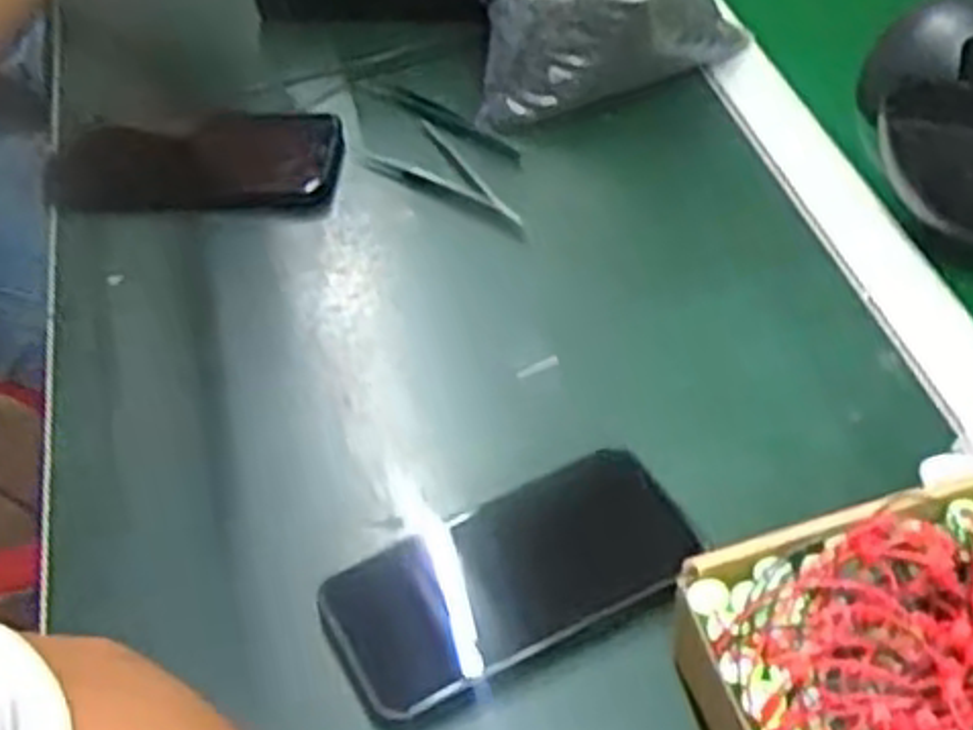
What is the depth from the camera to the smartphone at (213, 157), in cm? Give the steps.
Edge pixels: (49, 164), (342, 162)
Real size parallel to the image plane ≈ 16.8 cm
Apparent size = √((342 - 49)² + (164 - 162)²) = 293 px
Focal length ≈ 1230 px
Distance from the camera = focal length × real size / apparent size = 1230 × 16.8 / 293 = 70.5 cm
